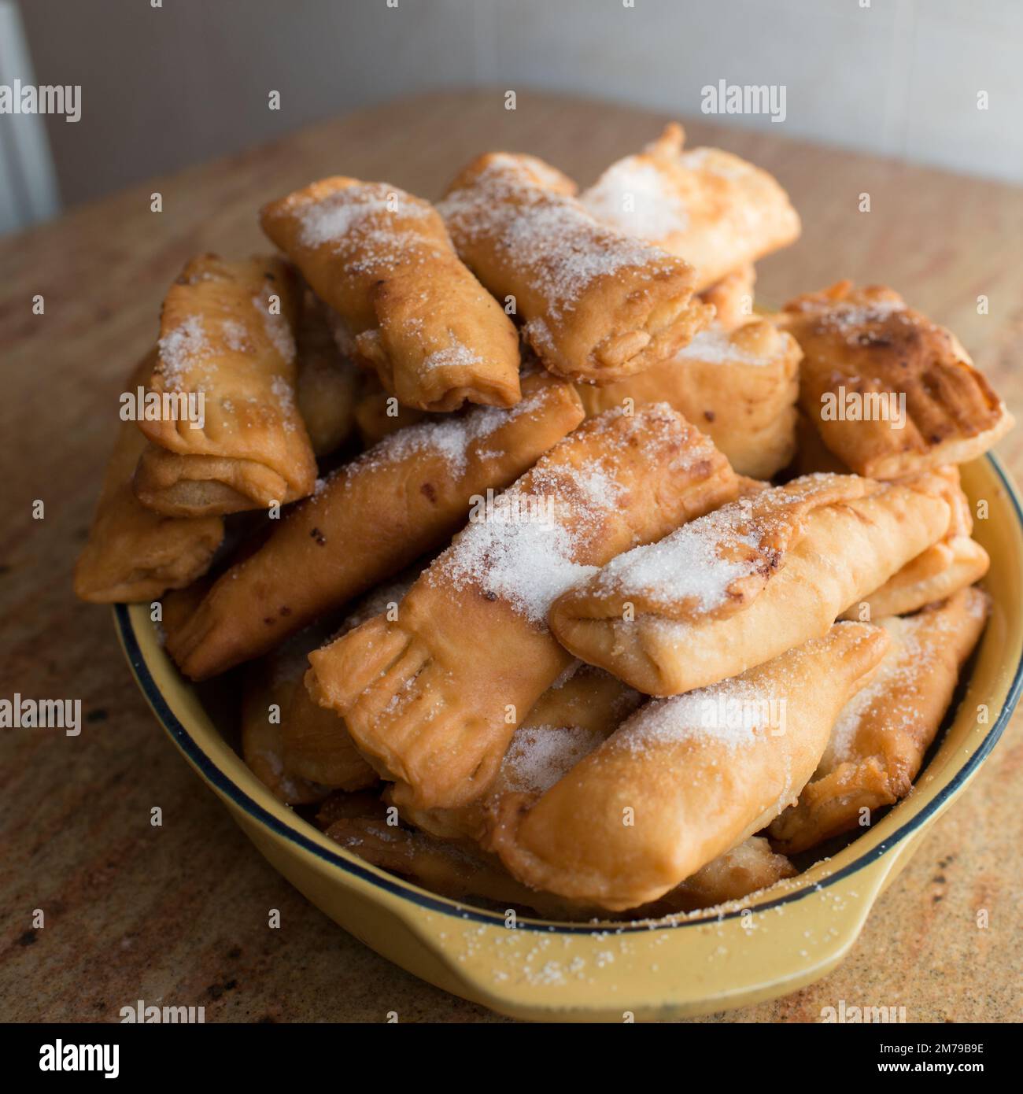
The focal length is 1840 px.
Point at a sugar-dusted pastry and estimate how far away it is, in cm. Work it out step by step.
Location: (504, 600)
Endpoints: (366, 755), (681, 417)
Apparent size = sqrt((681 - 366)**2 + (755 - 417)**2) = 462 px
Actual size ~ 11.6 cm
Depth = focal length * actual size / apparent size = 1840 * 11.6 / 462 = 46.2 cm
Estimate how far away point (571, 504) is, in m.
0.477
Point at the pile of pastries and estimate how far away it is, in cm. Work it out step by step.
Location: (555, 526)
Endpoints: (122, 428), (975, 631)
Apparent size = sqrt((975 - 122)**2 + (631 - 428)**2) = 877 px
Actual size ~ 23.5 cm
Depth = focal length * actual size / apparent size = 1840 * 23.5 / 877 = 49.3 cm
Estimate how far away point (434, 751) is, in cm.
45.0
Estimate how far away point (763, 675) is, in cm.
46.3
